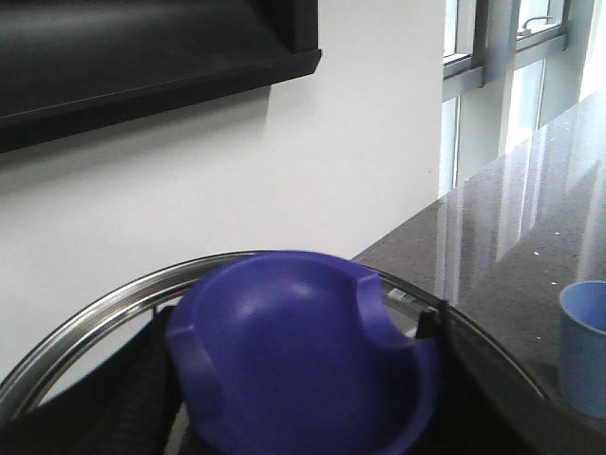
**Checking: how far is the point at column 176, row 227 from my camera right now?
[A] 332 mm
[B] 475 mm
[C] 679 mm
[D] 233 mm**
B

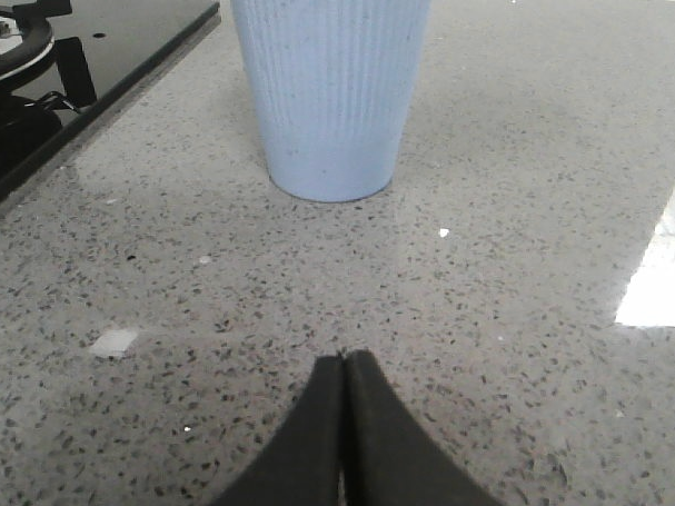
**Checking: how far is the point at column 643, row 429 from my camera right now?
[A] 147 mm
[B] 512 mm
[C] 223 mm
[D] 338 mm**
A

